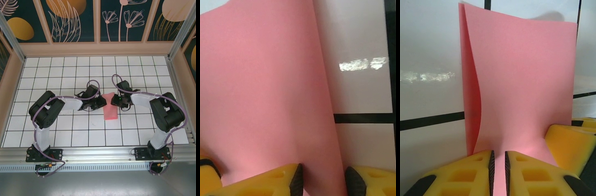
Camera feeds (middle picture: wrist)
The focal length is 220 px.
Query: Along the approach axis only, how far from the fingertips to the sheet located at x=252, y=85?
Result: 2.1 cm
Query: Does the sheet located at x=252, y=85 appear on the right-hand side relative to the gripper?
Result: No
